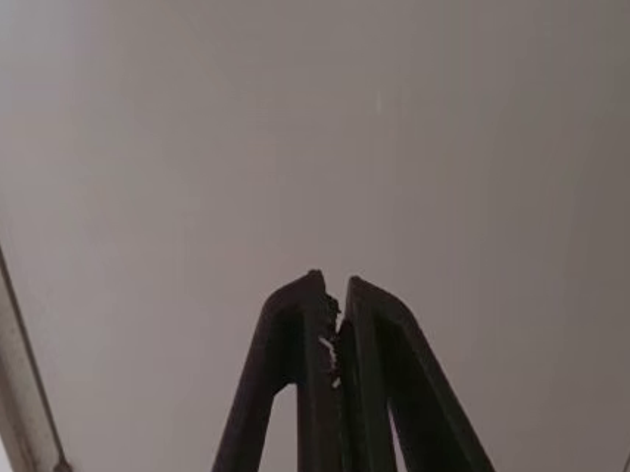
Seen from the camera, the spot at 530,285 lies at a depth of 69.8 cm.
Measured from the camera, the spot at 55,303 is 68.7 cm away.
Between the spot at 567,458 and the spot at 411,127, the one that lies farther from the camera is the spot at 567,458.
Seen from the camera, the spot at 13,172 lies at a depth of 61.1 cm.
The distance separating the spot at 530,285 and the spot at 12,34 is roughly 38.9 cm.
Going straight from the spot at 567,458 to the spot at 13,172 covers 52.7 cm.
